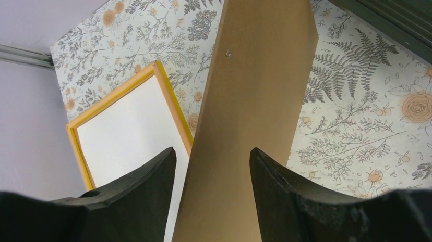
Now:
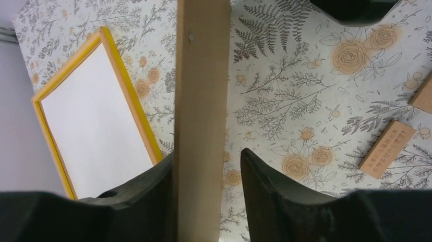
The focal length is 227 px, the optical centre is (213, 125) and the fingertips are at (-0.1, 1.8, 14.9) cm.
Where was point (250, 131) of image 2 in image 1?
[314, 170]
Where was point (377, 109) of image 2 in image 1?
out of view
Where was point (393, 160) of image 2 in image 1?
out of view
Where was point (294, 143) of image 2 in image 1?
[361, 184]
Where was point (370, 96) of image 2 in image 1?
out of view
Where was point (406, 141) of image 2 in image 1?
out of view
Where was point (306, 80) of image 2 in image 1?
[374, 126]
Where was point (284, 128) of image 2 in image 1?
[350, 170]
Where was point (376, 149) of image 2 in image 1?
out of view
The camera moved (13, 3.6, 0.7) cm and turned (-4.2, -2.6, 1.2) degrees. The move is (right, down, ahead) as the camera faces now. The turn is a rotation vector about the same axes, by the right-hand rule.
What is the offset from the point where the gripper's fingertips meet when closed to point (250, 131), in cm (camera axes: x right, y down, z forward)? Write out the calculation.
Same point in image 1: (314, 170)
Lens distortion: small
With the camera's turn undone = (314, 170) rotated by (4.2, 2.6, -1.2) degrees = (326, 151)
Shift in x = 326 - 250 = 76 px
Pixels from centre = 326 - 213 = 113 px
Depth = (focal length × move right - pixels from centre × move ahead) / shift = (227 × 13 - 113 × 0.7) / 76 = (2951 - 79.1) / 76 = 2871.9 / 76 = 37.8 cm
Right of the camera = (x - centre x) × depth / focal length = (250 - 213) × 37.8 / 227 = 6.2 cm
Down from the camera = (y - centre y) × depth / focal length = (131 - 125) × 37.8 / 227 = 1.0 cm
From the fingertips = (right, down, depth) - fingertips = (6.2, 1.0, 37.8) - (-0.1, 1.8, 14.9) = (6.3, -0.8, 22.9) cm
Between the fingers? no
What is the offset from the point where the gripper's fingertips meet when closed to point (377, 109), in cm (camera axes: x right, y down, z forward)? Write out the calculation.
Same point in image 1: out of view, so can't triangulate
Estimated depth ≈ 29.2 cm
Right of the camera ≈ 21.4 cm
Down from the camera ≈ -2.2 cm
From the fingertips = (right, down, depth) - fingertips = (21.4, -2.2, 29.2) - (-0.1, 1.8, 14.9) = (21.5, -4.0, 14.3) cm
Between the fingers? no
